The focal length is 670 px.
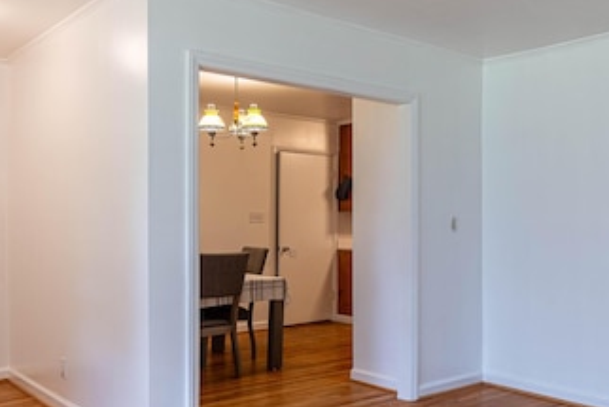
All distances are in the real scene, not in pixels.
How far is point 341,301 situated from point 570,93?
4429mm

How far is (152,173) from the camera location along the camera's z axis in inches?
139

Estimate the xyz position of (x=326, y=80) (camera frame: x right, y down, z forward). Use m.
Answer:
(0.15, -0.76, 4.17)

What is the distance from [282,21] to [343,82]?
0.54 m

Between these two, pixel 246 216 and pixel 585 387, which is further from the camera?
pixel 246 216

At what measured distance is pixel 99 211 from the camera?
4.03 meters

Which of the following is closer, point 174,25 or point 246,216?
point 174,25

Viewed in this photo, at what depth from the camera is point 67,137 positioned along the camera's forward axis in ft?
14.8

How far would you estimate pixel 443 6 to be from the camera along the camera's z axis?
3873 millimetres

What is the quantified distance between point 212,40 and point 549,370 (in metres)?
3.13

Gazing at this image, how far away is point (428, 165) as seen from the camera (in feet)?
15.5

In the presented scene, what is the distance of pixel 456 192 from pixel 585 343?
141 cm

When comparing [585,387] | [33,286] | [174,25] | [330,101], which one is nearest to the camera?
[174,25]

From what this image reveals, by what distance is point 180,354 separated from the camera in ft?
11.9

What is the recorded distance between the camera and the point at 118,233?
3.81 m

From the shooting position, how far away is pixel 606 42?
423 cm

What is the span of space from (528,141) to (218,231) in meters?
3.85

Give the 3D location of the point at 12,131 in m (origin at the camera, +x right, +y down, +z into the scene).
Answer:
(-2.24, -0.56, 5.60)

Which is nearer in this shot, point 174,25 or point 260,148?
point 174,25

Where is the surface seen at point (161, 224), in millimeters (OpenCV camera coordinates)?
(-712, 107, 3557)

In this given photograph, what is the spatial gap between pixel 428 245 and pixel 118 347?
2142 millimetres

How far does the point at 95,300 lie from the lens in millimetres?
4093

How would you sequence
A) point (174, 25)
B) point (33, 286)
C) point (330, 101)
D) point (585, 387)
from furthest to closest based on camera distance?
point (330, 101), point (33, 286), point (585, 387), point (174, 25)
